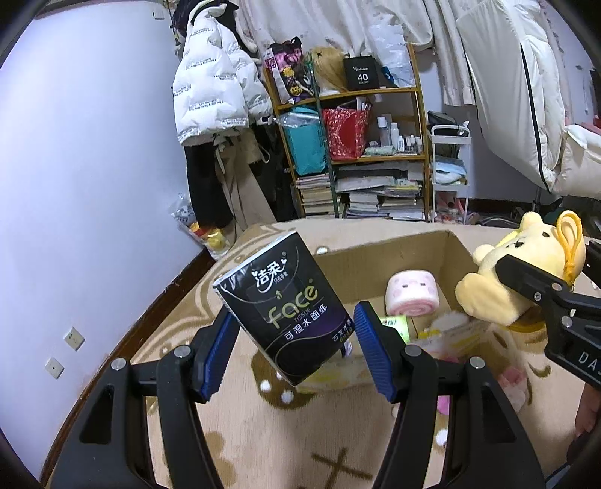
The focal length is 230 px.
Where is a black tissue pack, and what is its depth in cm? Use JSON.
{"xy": [286, 309], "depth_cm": 10.1}
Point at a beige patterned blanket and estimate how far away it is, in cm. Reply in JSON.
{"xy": [263, 433], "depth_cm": 21.9}
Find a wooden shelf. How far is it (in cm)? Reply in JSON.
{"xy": [379, 159], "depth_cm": 98.7}
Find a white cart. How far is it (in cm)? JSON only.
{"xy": [449, 169], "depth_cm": 88.5}
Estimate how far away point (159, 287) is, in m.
1.102
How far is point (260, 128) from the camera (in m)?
1.155
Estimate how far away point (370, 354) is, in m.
0.090
